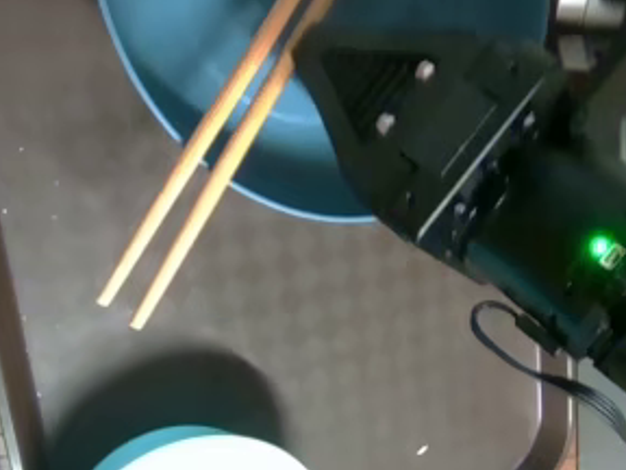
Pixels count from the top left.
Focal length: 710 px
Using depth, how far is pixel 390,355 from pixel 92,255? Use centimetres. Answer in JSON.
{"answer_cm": 15.9}
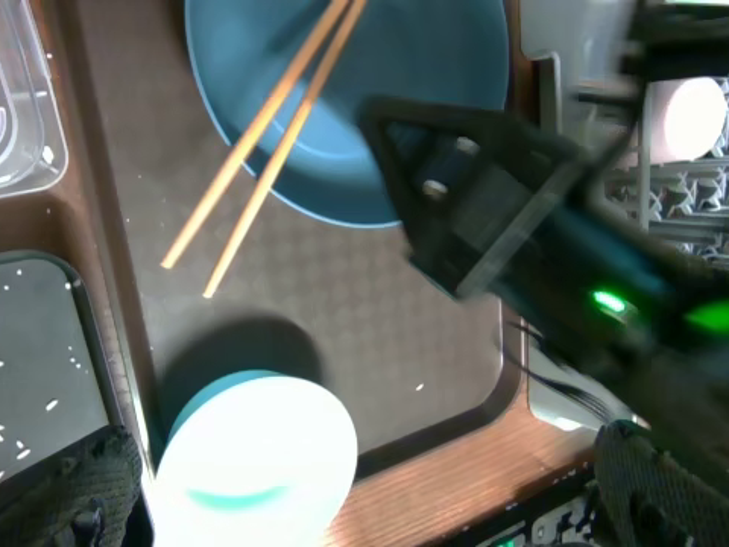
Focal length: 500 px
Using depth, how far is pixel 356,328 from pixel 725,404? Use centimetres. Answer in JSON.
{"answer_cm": 24.2}
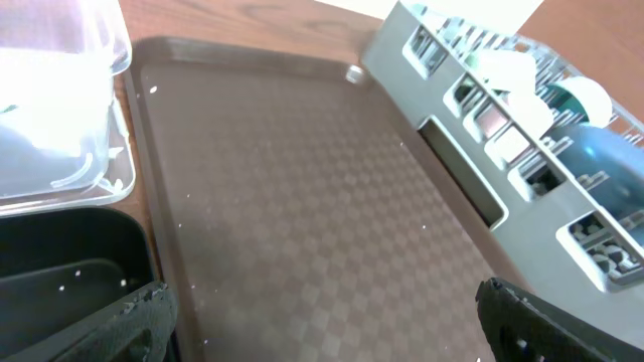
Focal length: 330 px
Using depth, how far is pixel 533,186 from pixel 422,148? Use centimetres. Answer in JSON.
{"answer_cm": 12.7}
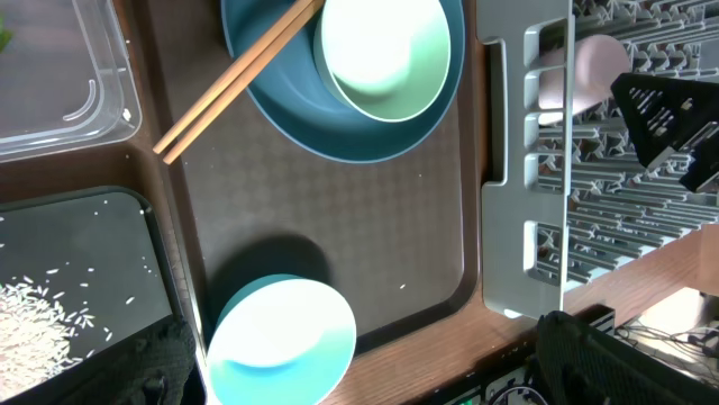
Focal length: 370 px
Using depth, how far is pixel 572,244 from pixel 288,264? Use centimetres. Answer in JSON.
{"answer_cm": 37.9}
